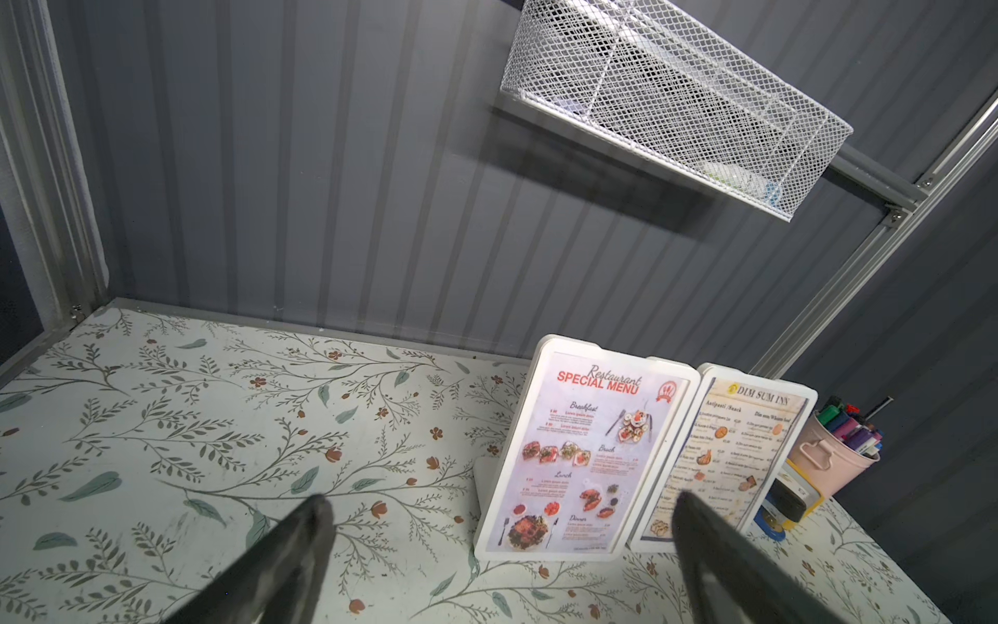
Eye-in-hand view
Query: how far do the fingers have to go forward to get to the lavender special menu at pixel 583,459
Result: Measured along the approach axis, the fingertips are short of the lavender special menu at pixel 583,459 by 16.3 centimetres.
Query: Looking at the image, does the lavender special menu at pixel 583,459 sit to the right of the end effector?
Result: Yes.
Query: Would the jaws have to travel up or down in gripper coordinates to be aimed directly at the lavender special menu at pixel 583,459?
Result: In the gripper's frame, pointing straight at the lavender special menu at pixel 583,459 requires the gripper to move down.
